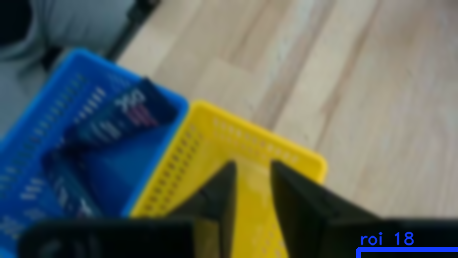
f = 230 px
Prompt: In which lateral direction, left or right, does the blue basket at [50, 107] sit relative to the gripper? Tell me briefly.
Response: Easy: left.

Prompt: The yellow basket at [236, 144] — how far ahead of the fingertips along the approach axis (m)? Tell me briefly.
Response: Roughly 0.099 m ahead of the tips.

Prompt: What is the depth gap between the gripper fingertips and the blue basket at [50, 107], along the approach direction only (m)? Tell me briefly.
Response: Estimated 0.088 m.

